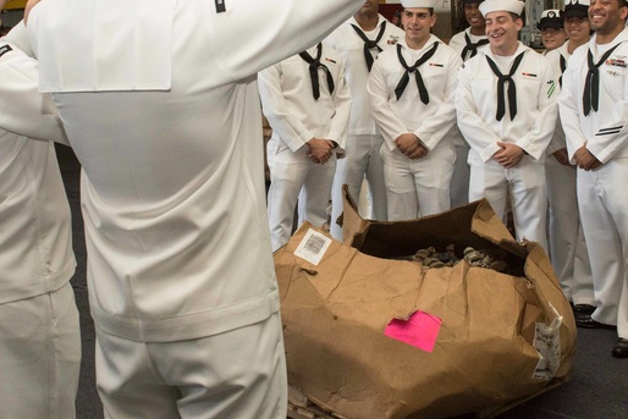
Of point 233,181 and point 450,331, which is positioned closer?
point 233,181

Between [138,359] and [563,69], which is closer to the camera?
[138,359]

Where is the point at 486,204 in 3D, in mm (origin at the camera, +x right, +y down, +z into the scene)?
(798, -22, 4392)

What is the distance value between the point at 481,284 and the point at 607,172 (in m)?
1.52

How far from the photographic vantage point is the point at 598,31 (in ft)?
16.1

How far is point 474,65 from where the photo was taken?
224 inches

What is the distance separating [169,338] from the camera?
1.79 metres

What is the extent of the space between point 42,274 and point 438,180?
392 centimetres

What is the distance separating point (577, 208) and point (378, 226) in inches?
72.9

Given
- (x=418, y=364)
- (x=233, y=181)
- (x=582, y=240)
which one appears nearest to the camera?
(x=233, y=181)

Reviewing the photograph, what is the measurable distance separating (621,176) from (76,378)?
319 cm

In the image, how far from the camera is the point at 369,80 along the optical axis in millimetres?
6185

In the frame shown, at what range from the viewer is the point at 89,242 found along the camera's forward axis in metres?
1.94

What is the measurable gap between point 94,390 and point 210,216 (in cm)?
290

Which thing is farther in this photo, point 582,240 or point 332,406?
point 582,240

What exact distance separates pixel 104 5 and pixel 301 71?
13.8 ft

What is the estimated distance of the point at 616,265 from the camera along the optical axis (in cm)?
510

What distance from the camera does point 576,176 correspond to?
18.6 feet

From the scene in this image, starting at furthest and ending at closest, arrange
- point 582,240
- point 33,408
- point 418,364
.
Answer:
point 582,240
point 418,364
point 33,408

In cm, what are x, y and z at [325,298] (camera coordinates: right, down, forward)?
(5, 34, 375)

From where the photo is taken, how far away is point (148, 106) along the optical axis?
66.0 inches

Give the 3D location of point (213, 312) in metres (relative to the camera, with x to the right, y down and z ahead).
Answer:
(-0.18, 0.18, 1.77)

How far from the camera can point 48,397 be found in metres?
2.38
